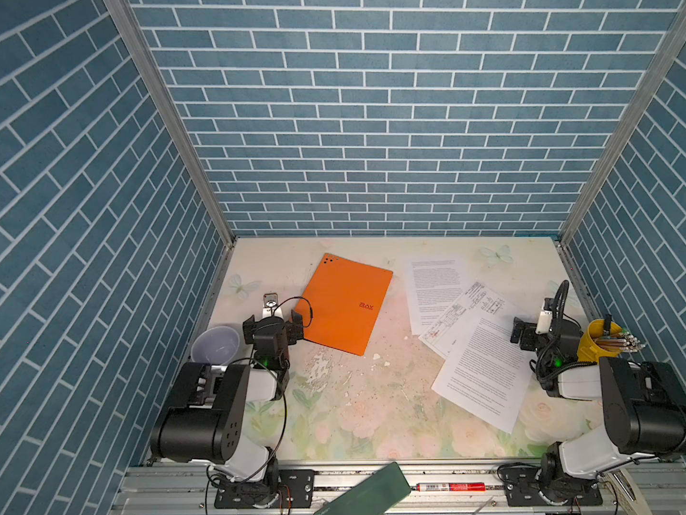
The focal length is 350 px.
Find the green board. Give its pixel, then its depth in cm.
(389, 479), 75.0 cm
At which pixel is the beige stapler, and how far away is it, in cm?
(626, 495), 72.6 cm
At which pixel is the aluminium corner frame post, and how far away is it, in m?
(614, 158), 1.017 m
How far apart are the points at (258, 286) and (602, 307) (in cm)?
106.3
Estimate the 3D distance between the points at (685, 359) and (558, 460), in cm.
39.0
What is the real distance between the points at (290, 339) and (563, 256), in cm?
95.5
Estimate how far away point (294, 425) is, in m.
0.838
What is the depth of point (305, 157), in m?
1.038
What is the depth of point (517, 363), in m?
0.944
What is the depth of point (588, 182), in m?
1.105
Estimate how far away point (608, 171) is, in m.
1.048
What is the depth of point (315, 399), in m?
0.880
